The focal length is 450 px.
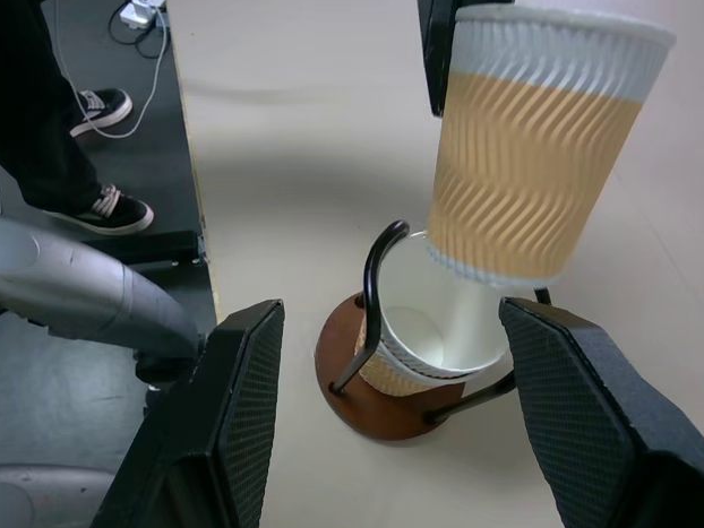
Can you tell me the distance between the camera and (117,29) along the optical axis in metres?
1.40

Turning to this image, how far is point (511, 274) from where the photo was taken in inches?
6.63

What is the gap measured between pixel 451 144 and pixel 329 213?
0.677ft

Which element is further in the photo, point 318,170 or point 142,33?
point 142,33

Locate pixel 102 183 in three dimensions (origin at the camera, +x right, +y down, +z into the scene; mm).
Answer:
(-662, -213, 1163)

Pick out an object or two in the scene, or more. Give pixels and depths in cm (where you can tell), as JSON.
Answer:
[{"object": "pale beige table", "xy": [293, 165], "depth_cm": 37.4}, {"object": "wire cup holder", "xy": [380, 397]}]

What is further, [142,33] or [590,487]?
[142,33]

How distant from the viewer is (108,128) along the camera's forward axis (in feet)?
4.06

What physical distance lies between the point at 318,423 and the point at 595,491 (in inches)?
9.44

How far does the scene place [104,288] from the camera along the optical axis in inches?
17.66

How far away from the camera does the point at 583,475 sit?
0.07m

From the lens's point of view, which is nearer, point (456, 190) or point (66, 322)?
point (456, 190)

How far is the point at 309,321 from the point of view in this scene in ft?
1.04

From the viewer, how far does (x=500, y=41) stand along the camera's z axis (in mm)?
132

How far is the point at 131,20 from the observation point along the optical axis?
4.622 ft

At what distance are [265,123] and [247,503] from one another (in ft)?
1.19

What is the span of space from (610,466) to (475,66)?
0.12 metres

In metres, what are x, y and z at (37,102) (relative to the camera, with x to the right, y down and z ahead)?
(-0.602, -0.311, 0.836)
